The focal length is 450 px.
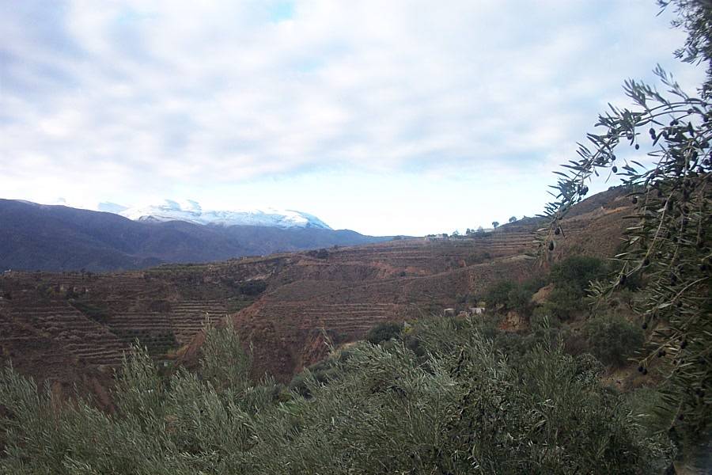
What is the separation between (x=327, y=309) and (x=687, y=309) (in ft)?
97.0

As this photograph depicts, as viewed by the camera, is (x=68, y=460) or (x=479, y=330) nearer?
(x=479, y=330)

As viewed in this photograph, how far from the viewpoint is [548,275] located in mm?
21312

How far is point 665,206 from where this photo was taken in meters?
1.76

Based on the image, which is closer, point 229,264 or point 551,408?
point 551,408

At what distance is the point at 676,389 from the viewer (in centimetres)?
233

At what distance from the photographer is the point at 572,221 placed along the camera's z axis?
2800 cm

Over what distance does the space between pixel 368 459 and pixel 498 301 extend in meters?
19.4

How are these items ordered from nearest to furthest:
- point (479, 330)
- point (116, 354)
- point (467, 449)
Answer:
point (467, 449) → point (479, 330) → point (116, 354)

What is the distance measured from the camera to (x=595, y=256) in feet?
65.8

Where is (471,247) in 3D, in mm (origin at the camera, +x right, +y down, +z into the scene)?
(10599, 911, 41688)

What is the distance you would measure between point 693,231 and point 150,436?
5640 millimetres

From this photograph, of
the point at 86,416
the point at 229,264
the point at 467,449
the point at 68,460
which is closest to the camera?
the point at 467,449

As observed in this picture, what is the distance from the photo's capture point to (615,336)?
12117mm

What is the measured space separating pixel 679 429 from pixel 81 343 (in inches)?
1136

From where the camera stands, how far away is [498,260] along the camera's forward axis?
110 feet

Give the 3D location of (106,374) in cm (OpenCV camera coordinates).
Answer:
(-1055, 580, 1914)

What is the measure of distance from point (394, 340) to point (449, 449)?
128 centimetres

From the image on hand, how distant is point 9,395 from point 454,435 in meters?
6.77

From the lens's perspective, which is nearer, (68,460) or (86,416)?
(68,460)

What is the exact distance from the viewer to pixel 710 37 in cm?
221

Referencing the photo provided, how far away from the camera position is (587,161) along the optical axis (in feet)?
6.81

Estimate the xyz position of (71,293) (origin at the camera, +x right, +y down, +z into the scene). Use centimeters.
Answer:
(-1918, 376, 3053)
